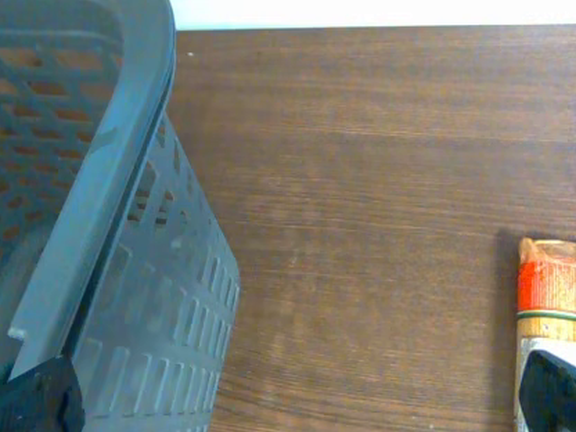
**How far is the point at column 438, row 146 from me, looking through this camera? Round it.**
Somewhere near 44 cm.

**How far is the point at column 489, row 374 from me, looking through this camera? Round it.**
Somewhere near 35 cm.

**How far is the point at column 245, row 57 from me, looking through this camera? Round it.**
Somewhere near 54 cm.

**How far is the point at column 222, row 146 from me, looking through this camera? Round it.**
Somewhere near 49 cm.

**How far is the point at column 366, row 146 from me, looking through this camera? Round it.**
Somewhere near 46 cm.

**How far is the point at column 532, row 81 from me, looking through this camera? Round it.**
Somewhere near 45 cm.

